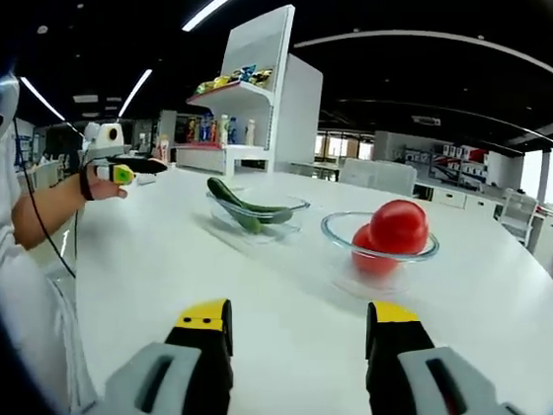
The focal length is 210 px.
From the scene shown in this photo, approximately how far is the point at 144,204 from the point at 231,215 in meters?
0.33

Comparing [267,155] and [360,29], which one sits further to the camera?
[360,29]

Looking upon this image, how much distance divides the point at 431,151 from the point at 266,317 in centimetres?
685.7

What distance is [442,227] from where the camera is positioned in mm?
456

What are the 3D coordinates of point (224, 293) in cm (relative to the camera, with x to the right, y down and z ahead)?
(-6.1, 9.8, 21.8)

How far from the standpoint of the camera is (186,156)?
1363 millimetres

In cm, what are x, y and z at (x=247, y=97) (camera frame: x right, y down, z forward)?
(-20.5, -70.6, 120.3)

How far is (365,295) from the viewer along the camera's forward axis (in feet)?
0.71

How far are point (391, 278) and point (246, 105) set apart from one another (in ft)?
4.66

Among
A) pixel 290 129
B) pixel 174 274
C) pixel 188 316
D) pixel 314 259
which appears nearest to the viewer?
pixel 188 316

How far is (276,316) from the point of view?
18.9 centimetres

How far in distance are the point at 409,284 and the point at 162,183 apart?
931 millimetres

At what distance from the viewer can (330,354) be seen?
14.1 centimetres

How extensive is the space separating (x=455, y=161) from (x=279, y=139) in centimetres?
556.9

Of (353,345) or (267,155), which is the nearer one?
(353,345)

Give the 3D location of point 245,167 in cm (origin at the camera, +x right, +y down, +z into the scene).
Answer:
(-24.9, -31.4, 161.4)

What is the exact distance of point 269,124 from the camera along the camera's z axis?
1271 mm

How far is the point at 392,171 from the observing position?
1037mm

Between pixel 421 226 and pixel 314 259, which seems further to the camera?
pixel 314 259

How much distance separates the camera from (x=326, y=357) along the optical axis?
0.14m

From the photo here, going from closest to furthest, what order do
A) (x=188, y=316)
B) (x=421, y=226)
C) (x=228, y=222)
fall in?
(x=188, y=316) → (x=421, y=226) → (x=228, y=222)

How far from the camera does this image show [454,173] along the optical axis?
4.54 metres

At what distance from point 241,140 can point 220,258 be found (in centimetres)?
124.6
